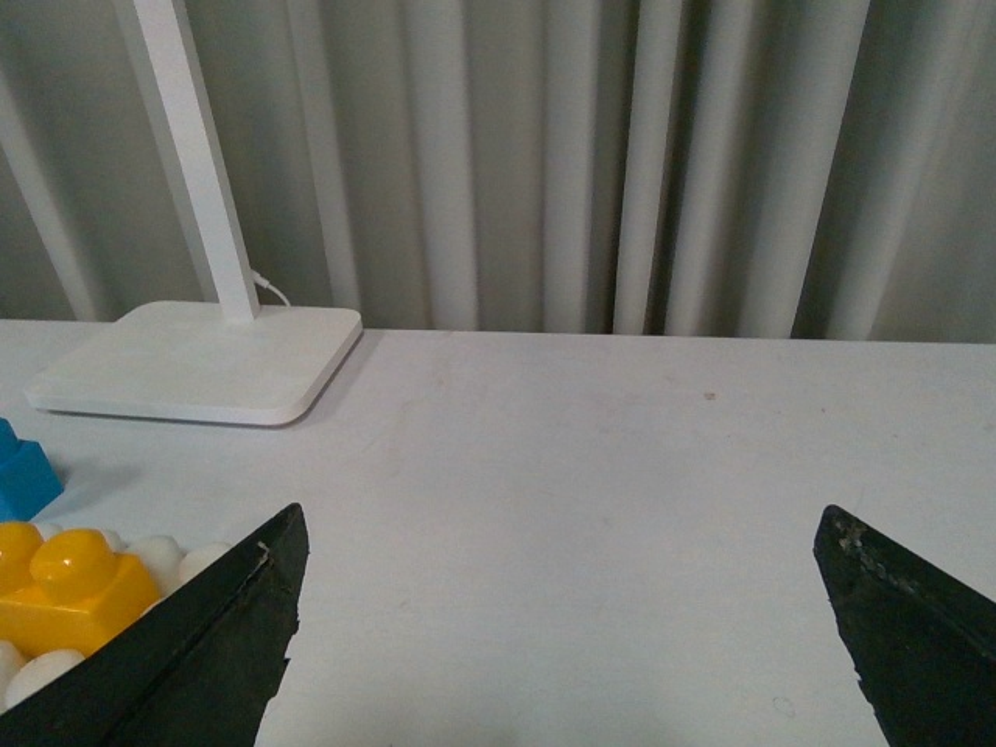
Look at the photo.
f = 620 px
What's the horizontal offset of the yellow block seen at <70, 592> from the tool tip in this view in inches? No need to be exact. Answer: left 6
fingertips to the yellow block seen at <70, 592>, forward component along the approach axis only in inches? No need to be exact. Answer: 3
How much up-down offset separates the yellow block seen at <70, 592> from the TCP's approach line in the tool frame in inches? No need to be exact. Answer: down 4
